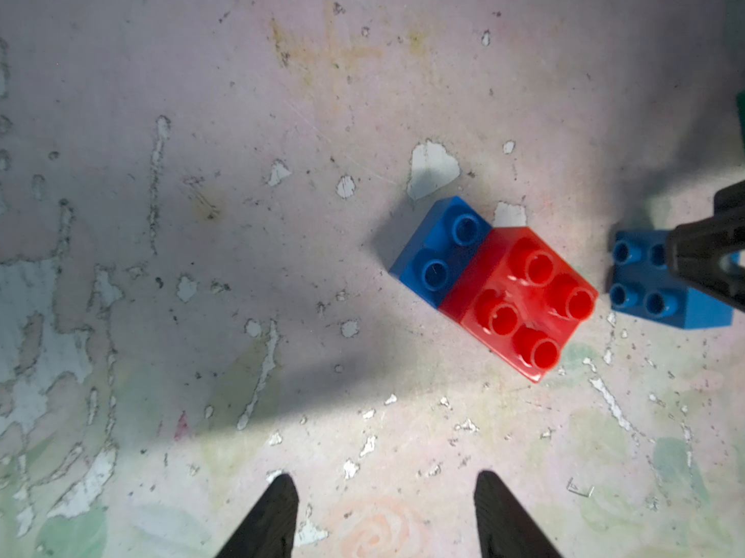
Quick check: the red square studded plastic brick at (519,297) wider than 2cm?
=> Yes
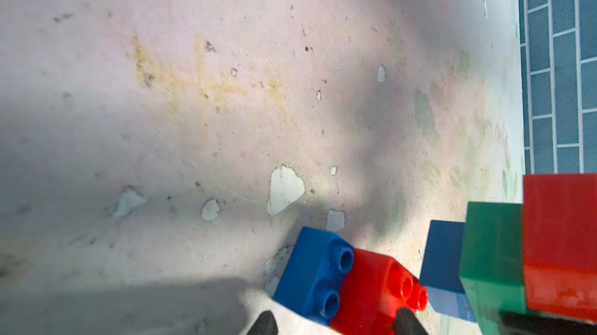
Quick check: the blue brick at (320,261) wider than 5cm?
=> No
